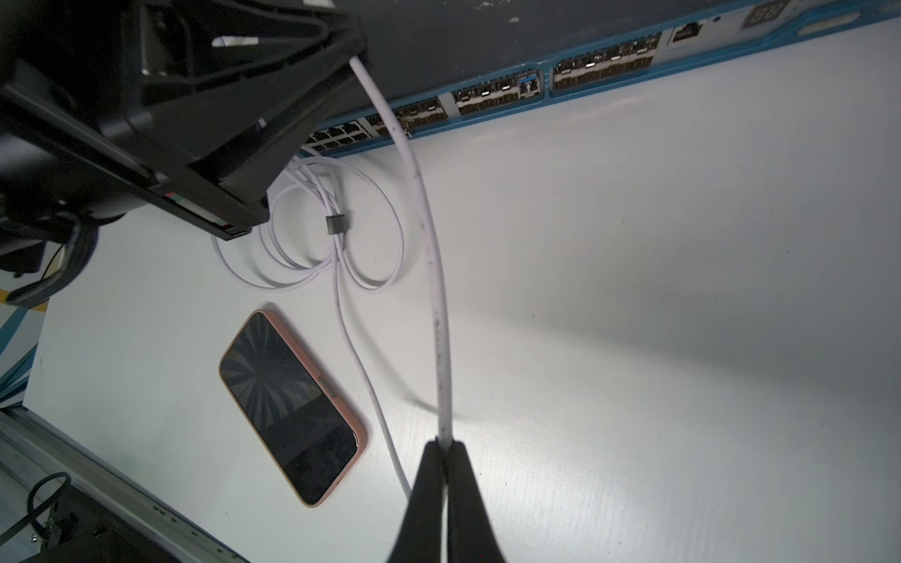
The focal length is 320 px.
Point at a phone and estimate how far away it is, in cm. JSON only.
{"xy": [311, 430], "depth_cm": 25.3}
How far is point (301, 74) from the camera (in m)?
0.11
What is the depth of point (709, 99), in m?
0.20
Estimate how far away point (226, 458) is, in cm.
28.7
